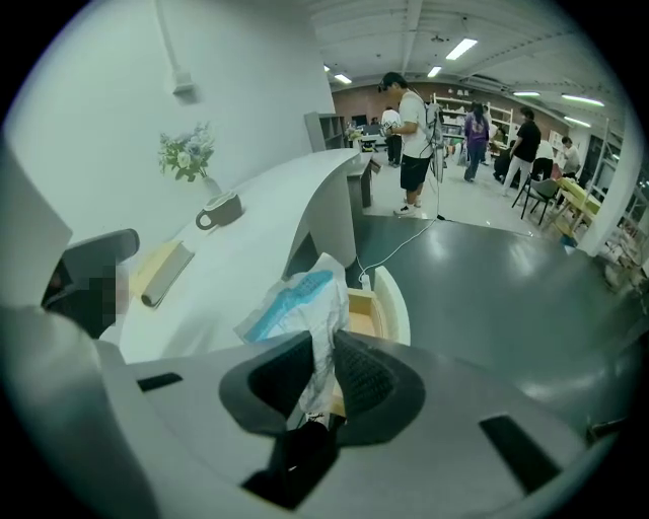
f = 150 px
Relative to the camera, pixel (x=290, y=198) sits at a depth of 39 centimeters.
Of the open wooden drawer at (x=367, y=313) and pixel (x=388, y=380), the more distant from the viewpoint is the open wooden drawer at (x=367, y=313).
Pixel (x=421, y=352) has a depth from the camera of 6 centimeters.
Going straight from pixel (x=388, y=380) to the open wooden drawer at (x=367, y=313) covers 32 centimeters.
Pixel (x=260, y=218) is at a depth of 34 centimeters.
